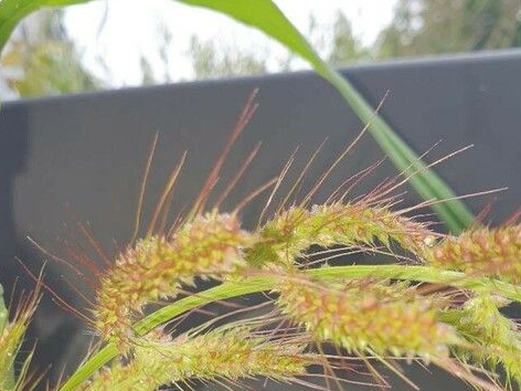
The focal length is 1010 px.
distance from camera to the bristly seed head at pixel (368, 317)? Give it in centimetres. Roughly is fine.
Around 15 cm.
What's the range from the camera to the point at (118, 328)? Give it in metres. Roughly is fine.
Around 0.18 m.
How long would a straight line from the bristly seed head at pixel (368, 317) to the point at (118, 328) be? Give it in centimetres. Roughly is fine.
Around 5 cm.
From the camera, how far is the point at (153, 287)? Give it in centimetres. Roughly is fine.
Around 17 cm.
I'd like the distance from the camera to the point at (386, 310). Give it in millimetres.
Around 151 mm.
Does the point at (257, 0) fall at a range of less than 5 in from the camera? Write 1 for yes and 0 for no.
0
